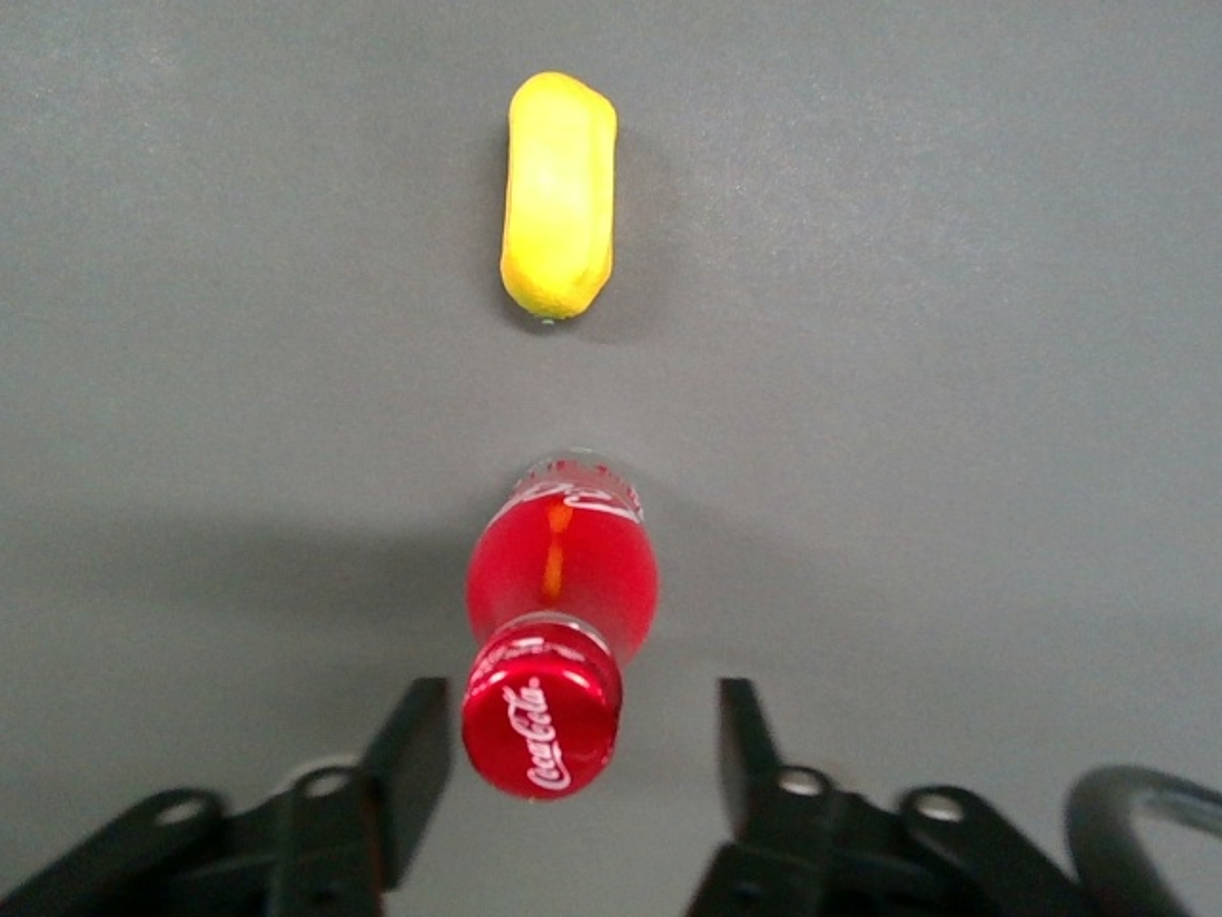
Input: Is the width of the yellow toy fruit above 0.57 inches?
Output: Yes
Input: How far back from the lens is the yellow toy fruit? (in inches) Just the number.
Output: 9.6
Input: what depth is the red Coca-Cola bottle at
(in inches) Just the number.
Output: 6.1
